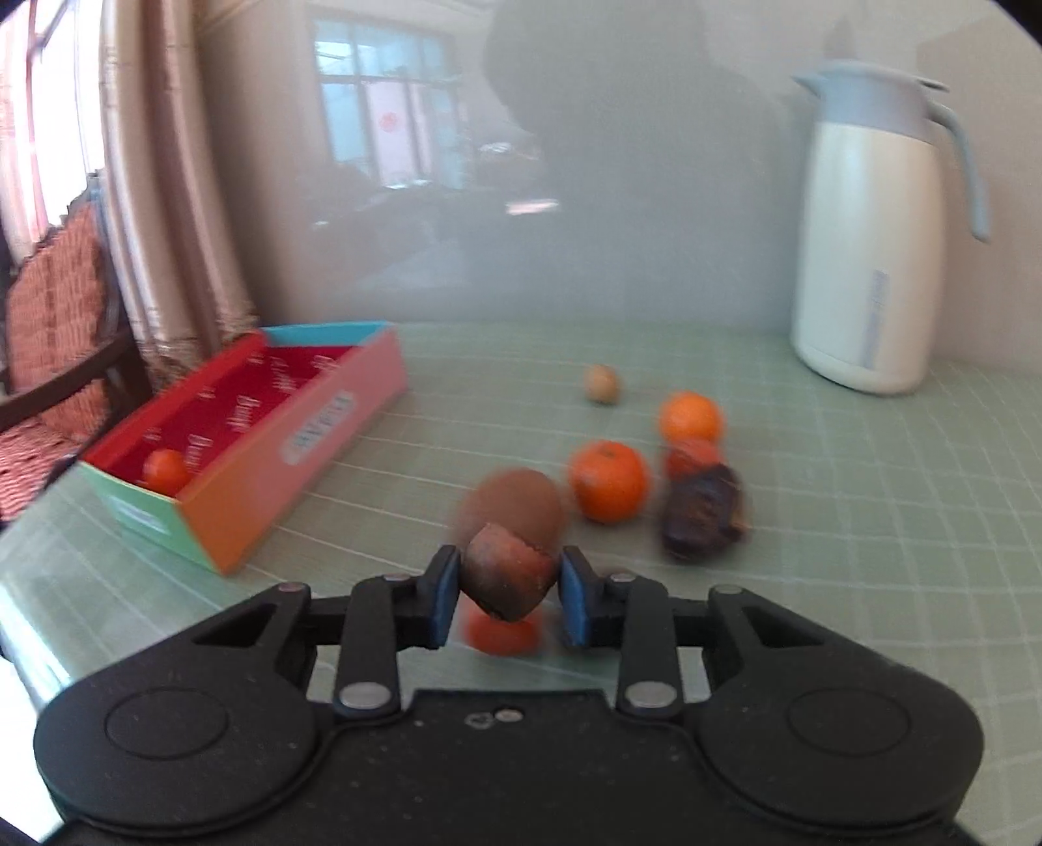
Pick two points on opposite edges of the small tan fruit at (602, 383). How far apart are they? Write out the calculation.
True size: about 2.9 cm
Endpoints: (602, 365), (602, 405)
Apparent size = 405 - 365 = 40 px
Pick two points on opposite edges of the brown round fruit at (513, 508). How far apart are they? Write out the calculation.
True size: about 5.0 cm
Endpoints: (460, 505), (569, 513)
Apparent size = sqrt((569 - 460)^2 + (513 - 505)^2) = 109 px
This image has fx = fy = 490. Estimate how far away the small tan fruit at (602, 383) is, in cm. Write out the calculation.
Depth = focal length * true size / apparent size = 490 * 2.9 / 40 = 35.5 cm
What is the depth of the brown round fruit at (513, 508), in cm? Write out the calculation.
Depth = focal length * true size / apparent size = 490 * 5.0 / 109 = 22.5 cm
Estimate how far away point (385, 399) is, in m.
0.38
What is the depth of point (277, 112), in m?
0.49
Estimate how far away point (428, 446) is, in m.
0.33
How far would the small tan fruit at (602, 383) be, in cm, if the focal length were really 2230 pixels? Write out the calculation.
Depth = focal length * true size / apparent size = 2230 * 2.9 / 40 = 161.7 cm
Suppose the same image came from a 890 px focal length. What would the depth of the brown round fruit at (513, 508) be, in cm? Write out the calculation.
Depth = focal length * true size / apparent size = 890 * 5.0 / 109 = 40.8 cm
